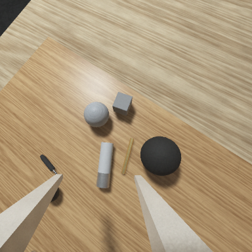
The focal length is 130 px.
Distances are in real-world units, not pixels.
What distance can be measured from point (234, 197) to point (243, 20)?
324 mm

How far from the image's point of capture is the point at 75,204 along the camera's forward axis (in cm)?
21.5

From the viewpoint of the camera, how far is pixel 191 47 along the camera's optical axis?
0.897ft

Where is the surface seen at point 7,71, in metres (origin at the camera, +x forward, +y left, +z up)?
(0.259, 0.255, 0.116)

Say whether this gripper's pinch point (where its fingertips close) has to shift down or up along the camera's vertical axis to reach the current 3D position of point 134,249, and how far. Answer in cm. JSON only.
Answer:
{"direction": "down", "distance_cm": 14.2}

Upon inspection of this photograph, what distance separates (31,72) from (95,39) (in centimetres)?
15.0

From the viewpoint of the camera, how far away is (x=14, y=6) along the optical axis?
1.439 m

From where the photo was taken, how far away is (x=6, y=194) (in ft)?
0.704

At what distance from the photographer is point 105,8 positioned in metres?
0.291

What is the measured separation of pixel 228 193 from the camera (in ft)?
0.738

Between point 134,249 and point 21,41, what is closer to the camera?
point 134,249

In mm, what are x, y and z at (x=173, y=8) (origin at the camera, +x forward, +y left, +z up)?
(291, -96, 244)

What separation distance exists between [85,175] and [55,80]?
0.195m

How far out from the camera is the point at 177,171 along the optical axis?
229 millimetres

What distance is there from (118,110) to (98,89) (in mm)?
65

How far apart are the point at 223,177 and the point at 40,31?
454 mm

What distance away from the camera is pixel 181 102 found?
252 mm

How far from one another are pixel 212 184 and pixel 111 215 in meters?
0.169

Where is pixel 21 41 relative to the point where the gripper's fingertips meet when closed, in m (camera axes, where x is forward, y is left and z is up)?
(0.154, 0.207, 0.234)

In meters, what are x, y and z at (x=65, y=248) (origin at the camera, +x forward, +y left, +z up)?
(0.202, 0.097, -0.195)

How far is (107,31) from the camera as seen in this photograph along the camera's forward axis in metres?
0.279
